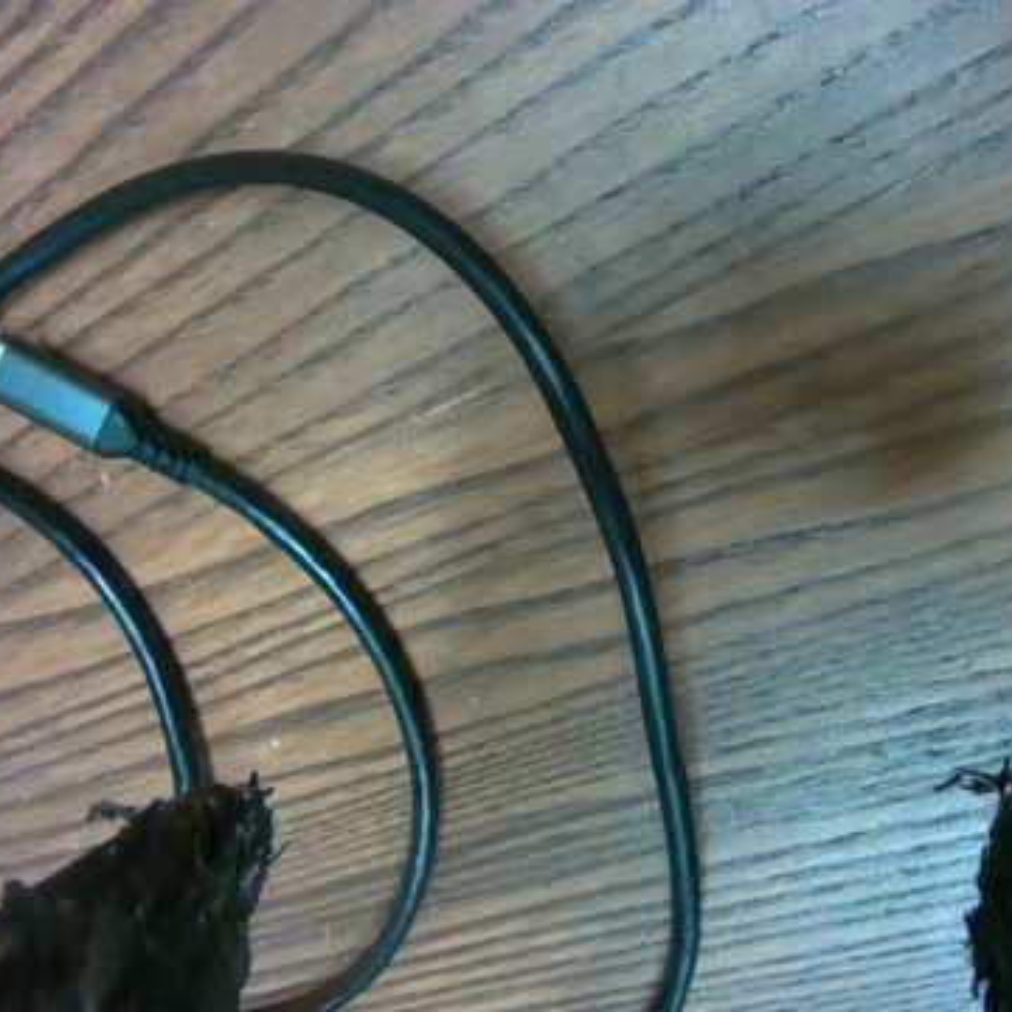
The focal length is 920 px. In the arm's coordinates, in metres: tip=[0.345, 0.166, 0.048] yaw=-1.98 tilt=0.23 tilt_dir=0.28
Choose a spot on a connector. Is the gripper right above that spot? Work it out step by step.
Connector: pixel (63, 397)
Where the gripper would land: (683, 631)
Gap right in the picture ~ -0.104 m
Gap up in the picture ~ 0.036 m
Picture right, in the arm's axes = (cos(yaw), sin(yaw)) = (cos(-1.98), sin(-1.98)) = (-0.398, -0.917)
Picture up, in the arm's axes = (-sin(yaw), cos(yaw)) = (0.917, -0.398)
Move = gap right * picture right + gap up * picture up = -0.104 * (-0.398, -0.917) + 0.036 * (0.917, -0.398) = (0.074, 0.081) m
Target = tip + move = (0.345, 0.166) + (0.074, 0.081) = (0.419, 0.247) m
Distance to move = sqrt(0.074**2 + 0.081**2) = 0.110 m
Lined up (within 0.02 m)? 0.110 >= 0.02, so no
